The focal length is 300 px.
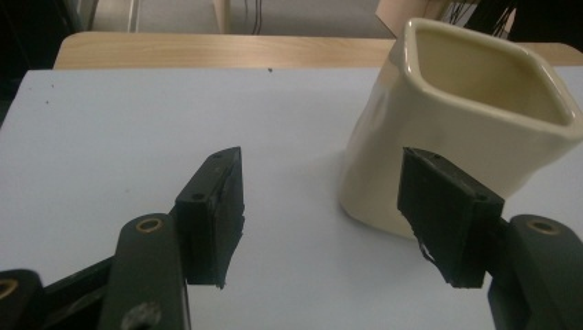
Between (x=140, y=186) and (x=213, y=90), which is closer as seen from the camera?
(x=140, y=186)

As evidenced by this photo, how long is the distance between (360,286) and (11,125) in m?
0.261

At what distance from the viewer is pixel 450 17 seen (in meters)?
1.591

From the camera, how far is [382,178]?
0.167 m

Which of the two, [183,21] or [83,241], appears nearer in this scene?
[83,241]

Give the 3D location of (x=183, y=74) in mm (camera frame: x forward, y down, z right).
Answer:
(273, -83, -99)

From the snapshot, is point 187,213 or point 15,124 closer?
point 187,213

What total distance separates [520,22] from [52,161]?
1.571 metres

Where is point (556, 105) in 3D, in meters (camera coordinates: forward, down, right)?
(0.148, -0.030, 0.132)

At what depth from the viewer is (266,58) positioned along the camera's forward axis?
353 mm

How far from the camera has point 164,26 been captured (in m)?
1.666

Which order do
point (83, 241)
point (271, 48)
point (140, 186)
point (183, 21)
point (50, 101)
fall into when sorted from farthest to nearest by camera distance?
point (183, 21), point (271, 48), point (50, 101), point (140, 186), point (83, 241)

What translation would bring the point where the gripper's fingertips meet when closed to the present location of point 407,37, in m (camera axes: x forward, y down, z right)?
(0.030, -0.063, 0.046)

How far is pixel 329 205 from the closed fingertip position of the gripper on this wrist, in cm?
10.5

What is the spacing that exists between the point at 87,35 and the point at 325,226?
1.084ft

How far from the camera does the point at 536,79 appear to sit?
0.531ft

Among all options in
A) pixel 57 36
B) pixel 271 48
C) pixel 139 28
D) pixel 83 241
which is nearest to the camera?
pixel 83 241

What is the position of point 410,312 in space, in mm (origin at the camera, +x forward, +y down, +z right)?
(173, 86, 69)

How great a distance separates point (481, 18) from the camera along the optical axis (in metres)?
1.317

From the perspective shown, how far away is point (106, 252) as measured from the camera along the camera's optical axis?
0.167 m

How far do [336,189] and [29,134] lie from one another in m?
0.221

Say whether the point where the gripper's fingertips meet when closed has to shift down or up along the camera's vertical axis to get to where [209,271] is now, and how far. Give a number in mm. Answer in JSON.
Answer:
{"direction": "down", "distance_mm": 24}

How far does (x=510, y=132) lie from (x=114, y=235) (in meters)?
0.212

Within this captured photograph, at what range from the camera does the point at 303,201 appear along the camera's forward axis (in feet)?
0.689

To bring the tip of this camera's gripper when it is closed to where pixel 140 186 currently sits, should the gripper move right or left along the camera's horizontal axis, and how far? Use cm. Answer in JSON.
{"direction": "left", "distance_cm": 10.9}

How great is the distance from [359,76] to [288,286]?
0.238m

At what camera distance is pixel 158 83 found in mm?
260
